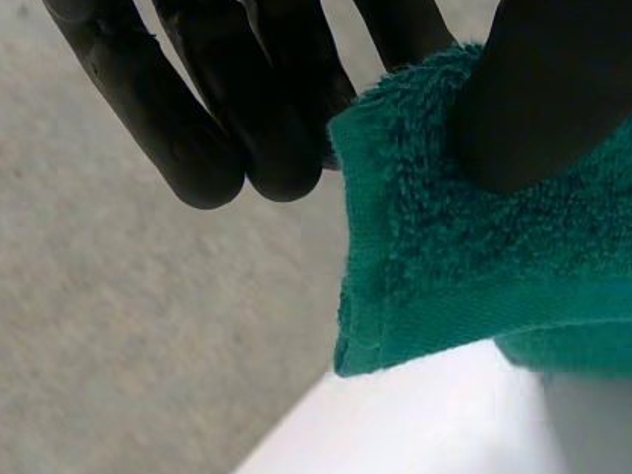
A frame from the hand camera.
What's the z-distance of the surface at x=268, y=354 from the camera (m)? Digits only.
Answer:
0.659
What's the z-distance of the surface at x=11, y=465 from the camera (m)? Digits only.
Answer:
0.600
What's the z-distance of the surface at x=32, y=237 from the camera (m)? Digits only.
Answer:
0.587
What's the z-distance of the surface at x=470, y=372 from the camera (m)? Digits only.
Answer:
0.471
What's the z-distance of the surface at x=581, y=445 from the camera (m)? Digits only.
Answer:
0.329
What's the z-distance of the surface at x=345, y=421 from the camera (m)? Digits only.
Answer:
0.561
